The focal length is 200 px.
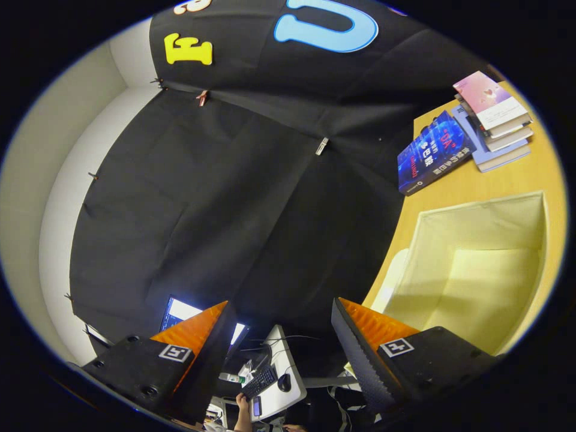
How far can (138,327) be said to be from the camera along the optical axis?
607mm

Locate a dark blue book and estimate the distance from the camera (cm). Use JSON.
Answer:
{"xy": [435, 152], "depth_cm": 36.0}

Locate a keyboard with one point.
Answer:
(260, 382)

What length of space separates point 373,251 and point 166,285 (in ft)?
3.298

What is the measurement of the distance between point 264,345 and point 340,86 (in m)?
1.376

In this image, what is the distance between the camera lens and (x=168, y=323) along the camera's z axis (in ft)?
1.974

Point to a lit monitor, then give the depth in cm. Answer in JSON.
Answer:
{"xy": [180, 311], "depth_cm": 63.2}

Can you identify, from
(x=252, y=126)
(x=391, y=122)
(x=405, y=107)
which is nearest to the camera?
(x=405, y=107)

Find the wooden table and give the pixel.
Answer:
[495, 180]

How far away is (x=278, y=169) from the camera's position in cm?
91.4

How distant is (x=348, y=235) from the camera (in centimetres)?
90.5

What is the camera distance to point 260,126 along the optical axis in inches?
37.45

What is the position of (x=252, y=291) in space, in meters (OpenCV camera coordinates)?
(-0.152, 0.377, 0.786)

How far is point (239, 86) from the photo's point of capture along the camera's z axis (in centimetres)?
83.9

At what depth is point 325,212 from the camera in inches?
35.71

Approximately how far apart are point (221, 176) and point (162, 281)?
2.019 feet

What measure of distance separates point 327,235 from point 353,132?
608 mm

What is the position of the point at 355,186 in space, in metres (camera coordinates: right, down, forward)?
(0.344, -0.176, 0.956)

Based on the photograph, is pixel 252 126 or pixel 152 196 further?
pixel 252 126

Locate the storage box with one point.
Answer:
[470,264]

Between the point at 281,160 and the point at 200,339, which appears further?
the point at 281,160

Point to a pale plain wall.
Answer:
[51, 180]

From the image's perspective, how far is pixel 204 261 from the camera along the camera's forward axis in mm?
766
